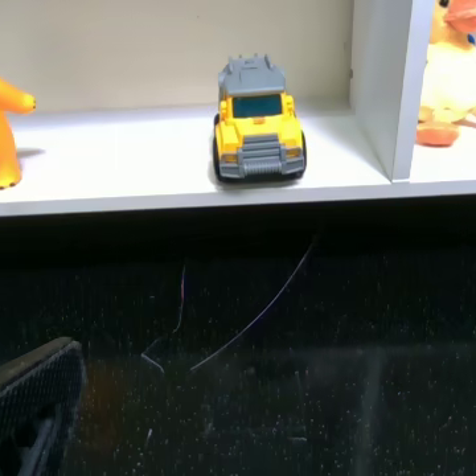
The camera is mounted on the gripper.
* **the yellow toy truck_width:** 2.1 inches
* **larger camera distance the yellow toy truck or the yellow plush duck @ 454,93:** the yellow plush duck
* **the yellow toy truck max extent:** 3.2 inches
